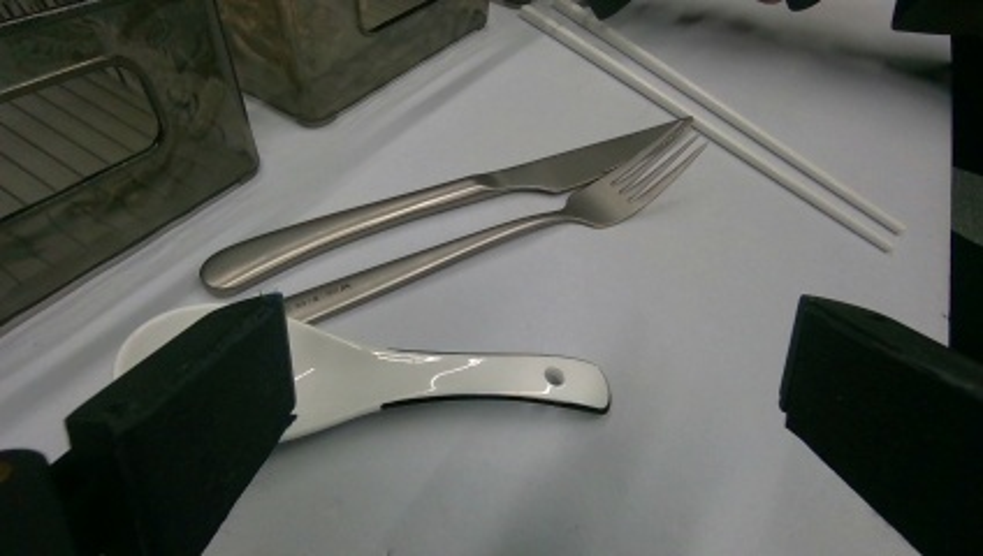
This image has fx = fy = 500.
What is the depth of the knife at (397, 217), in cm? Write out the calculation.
Real span ≈ 20.8 cm
Opposite edges: (203, 277), (659, 138)
Span in pixels = √((659 − 203)² + (277 − 138)²) = 477 px
Depth = focal length × real span / span in pixels = 500 × 20.8 / 477 = 21.8 cm
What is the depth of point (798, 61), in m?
0.324
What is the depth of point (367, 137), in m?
0.231
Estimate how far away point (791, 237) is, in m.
0.214
